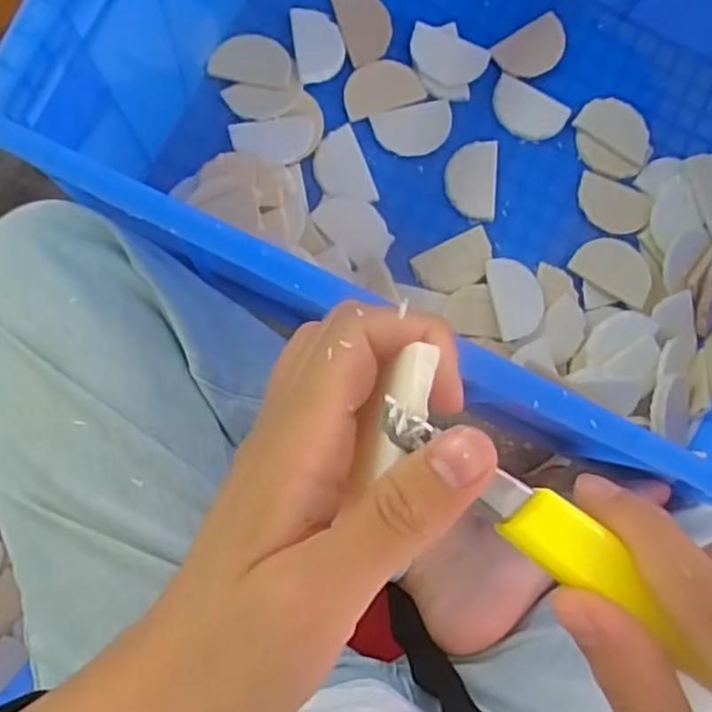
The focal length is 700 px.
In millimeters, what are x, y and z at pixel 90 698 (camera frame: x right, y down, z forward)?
(-70, 91, 186)

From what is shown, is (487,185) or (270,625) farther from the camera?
(487,185)

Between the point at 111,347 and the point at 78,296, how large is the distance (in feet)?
0.12

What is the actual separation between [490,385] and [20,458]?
0.27 metres

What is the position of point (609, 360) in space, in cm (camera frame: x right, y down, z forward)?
(20.3, 0.4, 56.3)

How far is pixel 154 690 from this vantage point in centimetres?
17.6

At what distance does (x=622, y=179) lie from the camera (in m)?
0.59

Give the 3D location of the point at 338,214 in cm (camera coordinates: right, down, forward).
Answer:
(-1.4, -11.7, 58.1)

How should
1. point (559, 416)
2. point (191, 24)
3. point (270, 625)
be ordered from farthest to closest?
point (191, 24), point (559, 416), point (270, 625)

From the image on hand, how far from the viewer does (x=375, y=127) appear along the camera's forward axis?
0.59 meters

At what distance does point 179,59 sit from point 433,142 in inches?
8.36

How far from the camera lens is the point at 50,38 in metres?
0.36

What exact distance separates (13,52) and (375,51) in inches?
12.85

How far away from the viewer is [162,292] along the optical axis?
415 millimetres

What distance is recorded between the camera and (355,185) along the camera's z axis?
1.919ft

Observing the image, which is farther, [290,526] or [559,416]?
[559,416]

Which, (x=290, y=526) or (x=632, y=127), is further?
(x=632, y=127)

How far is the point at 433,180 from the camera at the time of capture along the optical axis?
0.59 m

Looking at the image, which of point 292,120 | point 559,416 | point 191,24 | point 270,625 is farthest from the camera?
point 292,120

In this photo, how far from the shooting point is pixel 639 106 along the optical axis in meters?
0.61

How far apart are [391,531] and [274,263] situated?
0.23 metres

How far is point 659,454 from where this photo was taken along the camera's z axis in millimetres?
373

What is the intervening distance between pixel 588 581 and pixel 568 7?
0.58 m
